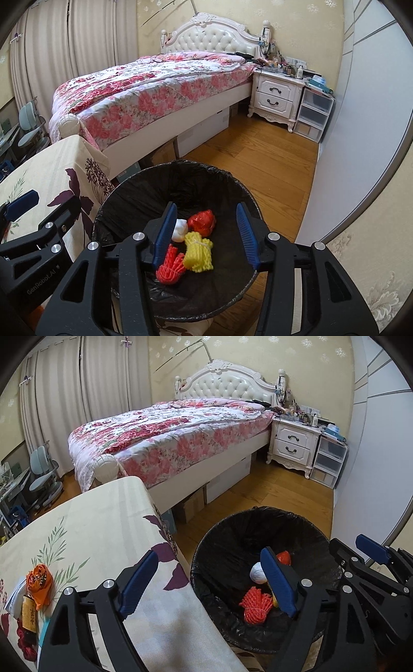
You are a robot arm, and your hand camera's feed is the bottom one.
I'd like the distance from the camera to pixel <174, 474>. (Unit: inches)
29.1 in

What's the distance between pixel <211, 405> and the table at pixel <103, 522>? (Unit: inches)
66.2 in

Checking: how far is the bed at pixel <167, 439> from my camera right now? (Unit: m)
0.625 m

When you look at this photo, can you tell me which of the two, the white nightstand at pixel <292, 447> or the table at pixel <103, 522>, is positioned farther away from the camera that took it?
the white nightstand

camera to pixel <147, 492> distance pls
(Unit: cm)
28.1 cm

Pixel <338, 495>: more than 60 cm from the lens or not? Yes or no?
yes

